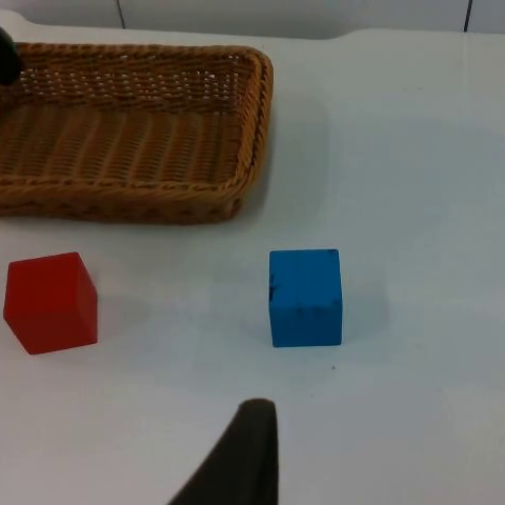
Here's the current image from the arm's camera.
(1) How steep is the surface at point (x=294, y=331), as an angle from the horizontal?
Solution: 87 degrees
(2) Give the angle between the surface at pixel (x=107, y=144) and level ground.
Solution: 1 degree
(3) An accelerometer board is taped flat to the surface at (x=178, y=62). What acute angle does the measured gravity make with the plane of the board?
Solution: 13 degrees
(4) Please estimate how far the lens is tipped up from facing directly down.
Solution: 42 degrees
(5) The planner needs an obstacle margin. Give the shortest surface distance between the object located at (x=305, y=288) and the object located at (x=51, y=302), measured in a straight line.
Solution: 0.125 meters
